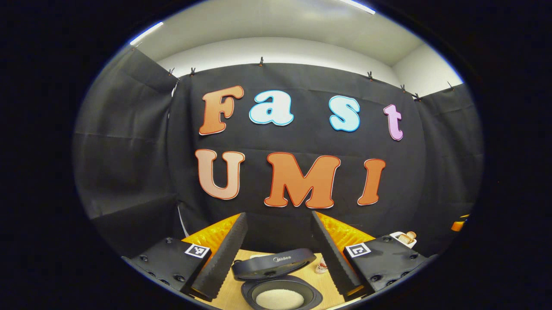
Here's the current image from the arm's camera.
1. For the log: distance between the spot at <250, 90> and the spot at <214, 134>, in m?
0.352 m
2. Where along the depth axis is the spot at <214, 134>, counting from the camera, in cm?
70.9 cm
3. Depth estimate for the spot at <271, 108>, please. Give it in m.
0.682 m
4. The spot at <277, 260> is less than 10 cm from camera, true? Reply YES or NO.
NO
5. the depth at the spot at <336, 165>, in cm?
63.7 cm
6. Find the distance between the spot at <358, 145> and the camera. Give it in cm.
63.4 cm
